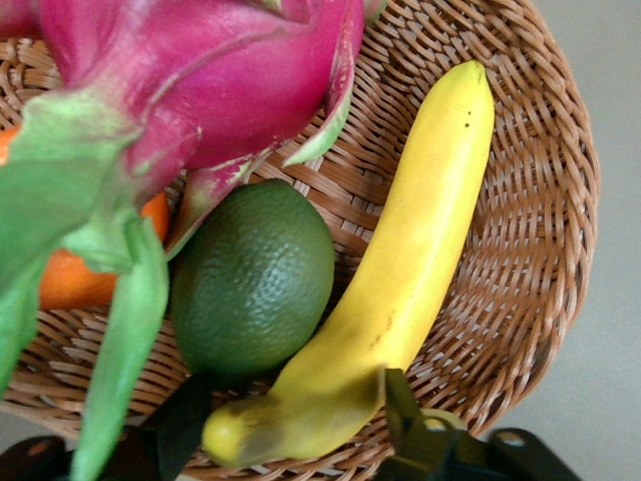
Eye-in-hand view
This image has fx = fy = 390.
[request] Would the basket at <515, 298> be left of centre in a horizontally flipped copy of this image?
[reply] yes
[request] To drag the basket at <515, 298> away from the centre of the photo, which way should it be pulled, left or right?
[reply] right
